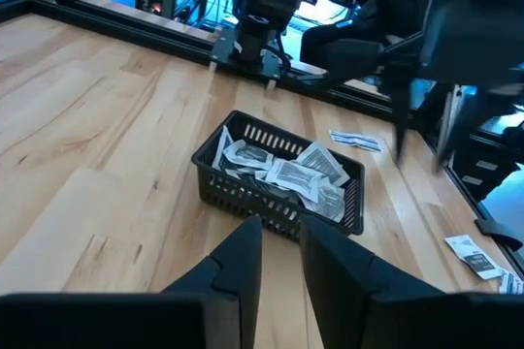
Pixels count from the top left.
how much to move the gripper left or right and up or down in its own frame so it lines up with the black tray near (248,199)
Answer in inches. left by 0.6 in; down by 2.4 in
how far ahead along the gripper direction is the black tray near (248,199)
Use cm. 16.5 cm
